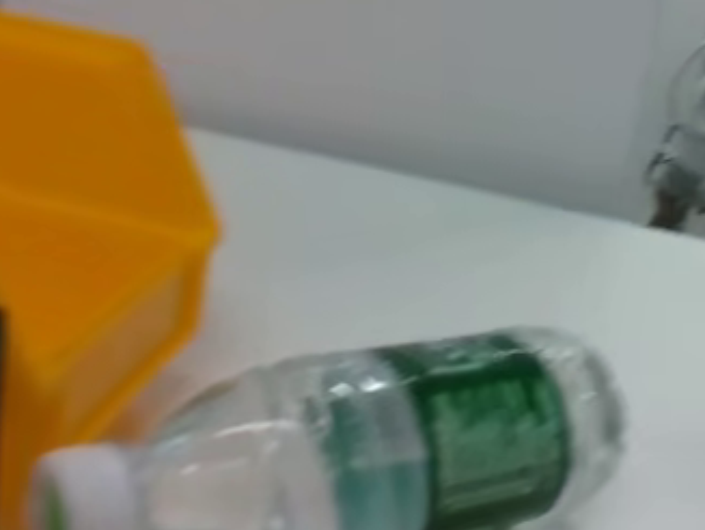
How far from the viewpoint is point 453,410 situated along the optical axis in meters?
0.372

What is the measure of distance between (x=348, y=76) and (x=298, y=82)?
31 millimetres

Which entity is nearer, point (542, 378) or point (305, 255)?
point (542, 378)

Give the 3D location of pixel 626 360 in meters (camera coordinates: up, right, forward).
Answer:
(-0.041, 0.117, 0.563)

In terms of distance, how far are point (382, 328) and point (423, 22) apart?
0.934 feet

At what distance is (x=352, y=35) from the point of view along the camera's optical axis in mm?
788

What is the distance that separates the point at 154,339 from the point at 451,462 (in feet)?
0.372

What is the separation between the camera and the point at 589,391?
0.402 meters

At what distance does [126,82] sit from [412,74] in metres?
0.372

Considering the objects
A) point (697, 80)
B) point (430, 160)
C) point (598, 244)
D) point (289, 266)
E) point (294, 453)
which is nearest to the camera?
point (294, 453)

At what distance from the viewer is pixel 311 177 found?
74.2cm

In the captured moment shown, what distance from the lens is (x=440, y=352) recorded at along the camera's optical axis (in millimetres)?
393

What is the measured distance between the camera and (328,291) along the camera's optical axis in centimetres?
58.5

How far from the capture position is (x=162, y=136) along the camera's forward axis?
0.444 metres

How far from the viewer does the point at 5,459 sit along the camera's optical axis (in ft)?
1.128

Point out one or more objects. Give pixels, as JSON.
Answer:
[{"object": "water bottle", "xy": [363, 459]}]

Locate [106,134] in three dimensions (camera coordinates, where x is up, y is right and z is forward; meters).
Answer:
(0.044, -0.083, 0.447)

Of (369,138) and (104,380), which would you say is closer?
(104,380)
